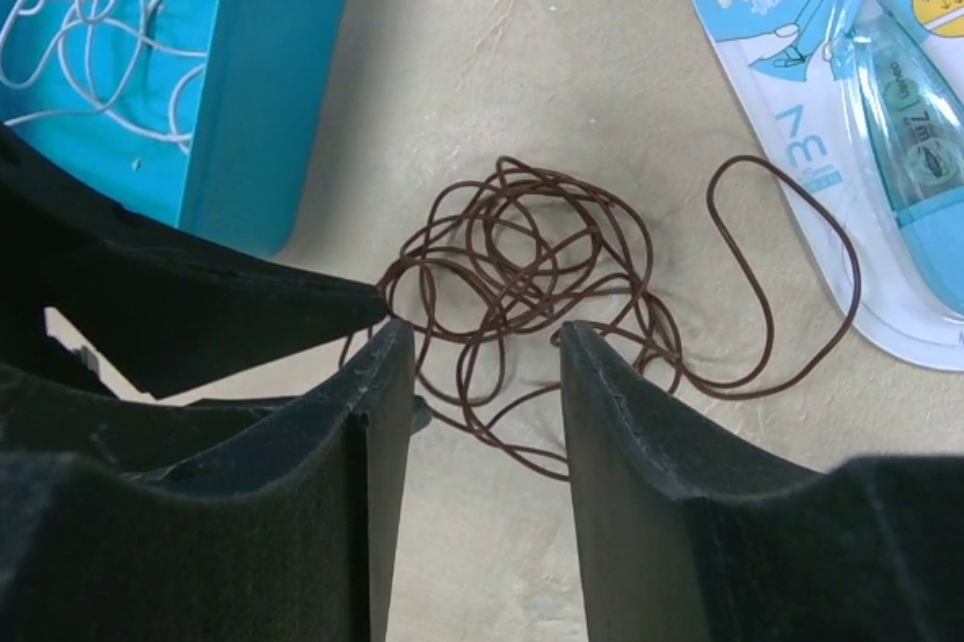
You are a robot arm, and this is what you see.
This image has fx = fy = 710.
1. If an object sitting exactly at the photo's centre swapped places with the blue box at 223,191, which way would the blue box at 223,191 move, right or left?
right
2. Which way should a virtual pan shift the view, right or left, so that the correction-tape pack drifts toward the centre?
right
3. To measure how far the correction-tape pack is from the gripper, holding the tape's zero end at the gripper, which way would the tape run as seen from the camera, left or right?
right
